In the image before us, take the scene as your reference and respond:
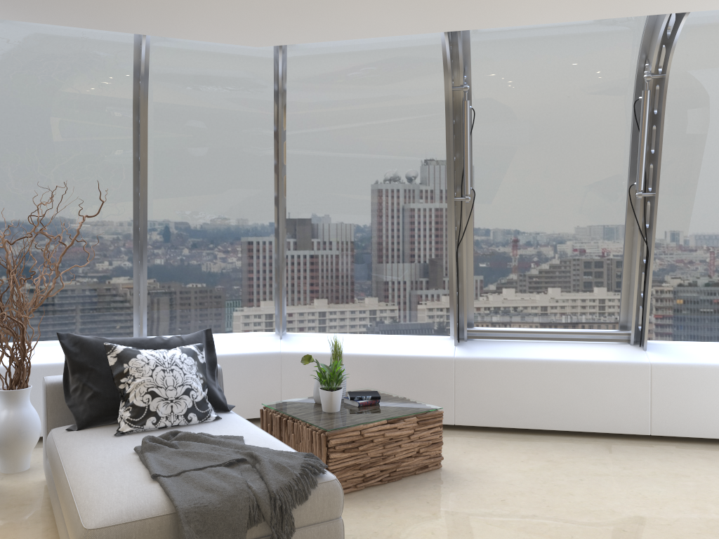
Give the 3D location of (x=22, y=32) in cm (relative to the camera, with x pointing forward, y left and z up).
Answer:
(449, 243, 171)

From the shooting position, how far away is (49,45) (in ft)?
15.2

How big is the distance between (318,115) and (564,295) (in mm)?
2660

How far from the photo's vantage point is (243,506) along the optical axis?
8.67ft

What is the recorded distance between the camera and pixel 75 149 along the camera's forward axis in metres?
5.03

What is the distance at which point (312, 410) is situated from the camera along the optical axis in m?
4.27

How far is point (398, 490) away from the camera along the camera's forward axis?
3.92m

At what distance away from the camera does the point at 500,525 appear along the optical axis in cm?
340

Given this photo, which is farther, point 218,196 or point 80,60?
point 218,196

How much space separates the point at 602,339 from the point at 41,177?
484 cm

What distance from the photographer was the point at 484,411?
205 inches

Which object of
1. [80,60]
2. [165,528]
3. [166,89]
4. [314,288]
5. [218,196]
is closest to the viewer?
[165,528]

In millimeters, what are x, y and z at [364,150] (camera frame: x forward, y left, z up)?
(5425, -40, 1037)

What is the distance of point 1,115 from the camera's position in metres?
4.79

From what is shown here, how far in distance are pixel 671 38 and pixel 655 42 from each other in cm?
12

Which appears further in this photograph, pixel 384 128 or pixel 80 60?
pixel 384 128

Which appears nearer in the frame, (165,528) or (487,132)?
(165,528)

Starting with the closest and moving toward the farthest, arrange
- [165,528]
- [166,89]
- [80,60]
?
[165,528] < [80,60] < [166,89]

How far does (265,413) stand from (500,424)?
6.60ft

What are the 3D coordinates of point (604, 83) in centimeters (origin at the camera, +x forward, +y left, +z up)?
(486, -192, 145)

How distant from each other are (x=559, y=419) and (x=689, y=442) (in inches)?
39.1

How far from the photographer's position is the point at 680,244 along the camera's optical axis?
512 cm

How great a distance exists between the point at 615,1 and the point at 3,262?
4.87 meters
